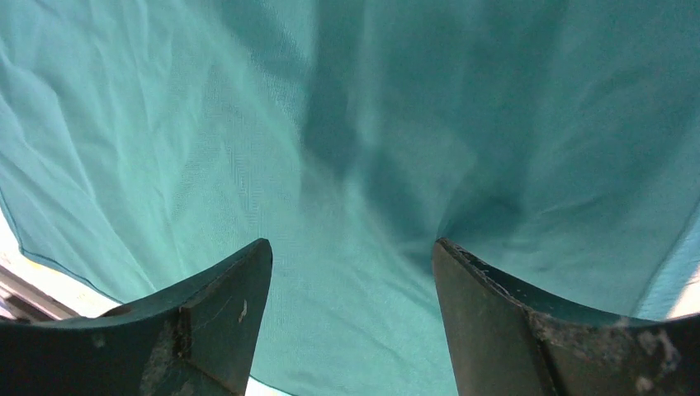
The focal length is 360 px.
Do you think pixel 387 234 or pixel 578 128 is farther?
pixel 387 234

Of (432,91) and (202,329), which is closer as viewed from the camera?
(202,329)

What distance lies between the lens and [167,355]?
0.223ft

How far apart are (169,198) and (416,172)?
162 millimetres

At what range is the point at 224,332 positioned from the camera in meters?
0.096

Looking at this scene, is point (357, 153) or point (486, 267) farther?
point (357, 153)

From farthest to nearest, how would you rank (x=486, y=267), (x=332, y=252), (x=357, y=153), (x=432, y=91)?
(x=332, y=252)
(x=357, y=153)
(x=432, y=91)
(x=486, y=267)

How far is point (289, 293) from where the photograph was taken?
0.214 meters

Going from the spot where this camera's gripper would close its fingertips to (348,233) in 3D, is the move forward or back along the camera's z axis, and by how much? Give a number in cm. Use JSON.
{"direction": "forward", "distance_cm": 2.4}

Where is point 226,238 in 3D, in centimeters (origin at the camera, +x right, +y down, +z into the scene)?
(-7.7, 2.2, 21.6)

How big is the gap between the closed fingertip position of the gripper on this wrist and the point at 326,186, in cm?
3.3

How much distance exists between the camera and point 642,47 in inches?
3.86

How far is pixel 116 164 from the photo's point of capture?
23.2 cm

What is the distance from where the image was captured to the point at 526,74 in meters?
0.113

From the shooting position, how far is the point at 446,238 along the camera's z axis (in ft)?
0.463

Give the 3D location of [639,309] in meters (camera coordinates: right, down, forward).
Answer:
(0.105, 0.040, 0.130)

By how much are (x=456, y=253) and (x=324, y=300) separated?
0.339 feet

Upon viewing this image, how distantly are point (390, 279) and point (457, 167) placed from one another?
6.8cm

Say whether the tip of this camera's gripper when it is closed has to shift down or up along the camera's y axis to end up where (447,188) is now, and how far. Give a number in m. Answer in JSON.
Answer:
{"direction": "up", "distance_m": 0.024}

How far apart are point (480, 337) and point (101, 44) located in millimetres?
228

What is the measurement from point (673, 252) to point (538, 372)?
9.1 cm

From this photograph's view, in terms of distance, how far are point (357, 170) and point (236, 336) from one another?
82mm

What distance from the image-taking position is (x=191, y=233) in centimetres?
23.0

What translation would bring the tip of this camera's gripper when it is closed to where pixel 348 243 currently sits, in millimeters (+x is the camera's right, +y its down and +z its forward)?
(-1, 2, 26)

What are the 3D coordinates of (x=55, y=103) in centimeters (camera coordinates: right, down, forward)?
(-19.5, -6.5, 23.1)

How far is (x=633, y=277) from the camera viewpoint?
12.6 cm

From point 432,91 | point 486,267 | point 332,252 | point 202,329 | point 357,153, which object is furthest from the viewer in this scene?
point 332,252
